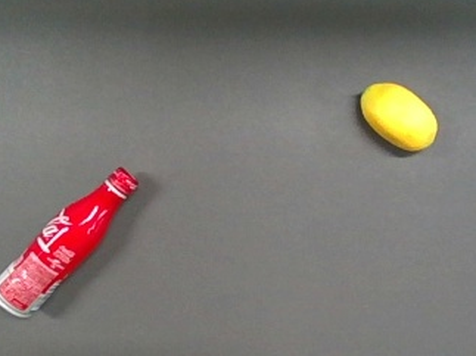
Sweeping your eyes across from the right edge, would the bottle at column 62, row 246 be seen after or before the midpoint? after
With y pointing up, when moving the mouse from the bottle at column 62, row 246 to the yellow fruit at column 400, row 115, is the vertical offset negative or positive? positive
For the bottle at column 62, row 246 to come late in a sideways sweep across the picture, which side should the sweep start on, right or left? right
Suppose another picture is butted against this photo's left edge. Is the yellow fruit at column 400, row 115 nearer that shared border than the opposite edge? no
Which side should I shove the yellow fruit at column 400, row 115 from, left or right, so it slides out of the frame across the more distant side edge? right
If the gripper ignored the item closer to the image's bottom edge, which of the bottle at column 62, row 246 or the yellow fruit at column 400, row 115 would it pick? the yellow fruit
